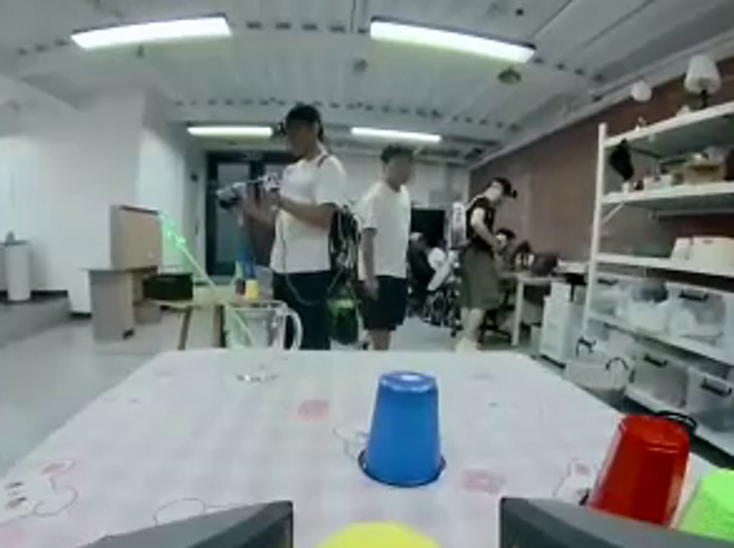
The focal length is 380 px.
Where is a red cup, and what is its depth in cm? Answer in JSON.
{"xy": [645, 469], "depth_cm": 20.4}
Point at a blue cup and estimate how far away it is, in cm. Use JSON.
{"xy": [404, 429], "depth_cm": 27.6}
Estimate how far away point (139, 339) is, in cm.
328.9
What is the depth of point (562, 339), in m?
3.15
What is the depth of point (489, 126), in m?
5.20
